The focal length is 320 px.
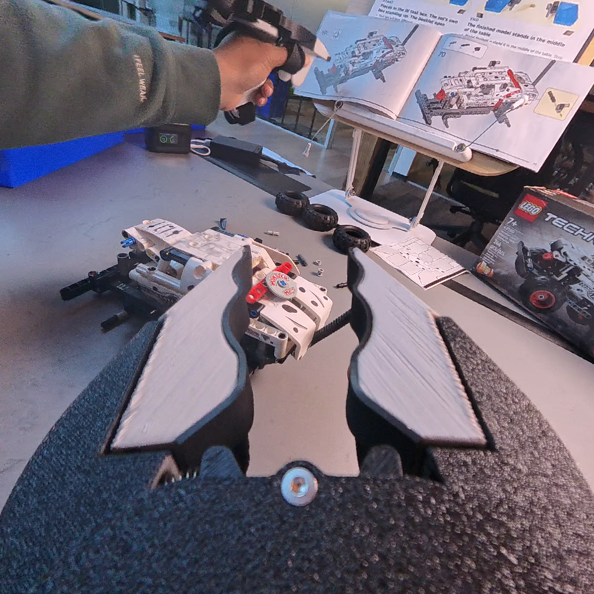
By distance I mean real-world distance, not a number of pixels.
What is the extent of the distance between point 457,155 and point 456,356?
0.417 m

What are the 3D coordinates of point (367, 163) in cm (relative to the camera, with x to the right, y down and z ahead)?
(58.9, -111.9, 256.0)

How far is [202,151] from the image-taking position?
0.655 m

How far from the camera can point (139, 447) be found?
64 mm

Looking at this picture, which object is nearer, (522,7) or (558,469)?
(558,469)

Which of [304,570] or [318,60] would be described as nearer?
[304,570]

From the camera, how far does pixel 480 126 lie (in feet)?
1.300

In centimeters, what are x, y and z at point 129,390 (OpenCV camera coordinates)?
(-3.8, 2.1, 7.4)

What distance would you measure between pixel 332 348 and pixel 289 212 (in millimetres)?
279

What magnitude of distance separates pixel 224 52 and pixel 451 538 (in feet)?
1.455

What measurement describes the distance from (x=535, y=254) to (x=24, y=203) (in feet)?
2.072

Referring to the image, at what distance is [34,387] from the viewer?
0.209 metres

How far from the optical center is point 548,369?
0.346m

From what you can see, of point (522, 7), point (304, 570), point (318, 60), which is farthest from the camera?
point (318, 60)

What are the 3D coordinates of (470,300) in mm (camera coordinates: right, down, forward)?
(239, 2, 430)

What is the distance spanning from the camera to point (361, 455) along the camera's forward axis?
22.1 centimetres

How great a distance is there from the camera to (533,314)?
43.0cm

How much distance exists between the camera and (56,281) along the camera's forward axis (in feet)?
0.928

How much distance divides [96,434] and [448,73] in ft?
1.748

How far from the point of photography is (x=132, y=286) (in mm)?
280

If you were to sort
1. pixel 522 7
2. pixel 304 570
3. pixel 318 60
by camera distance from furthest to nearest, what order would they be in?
pixel 318 60 → pixel 522 7 → pixel 304 570
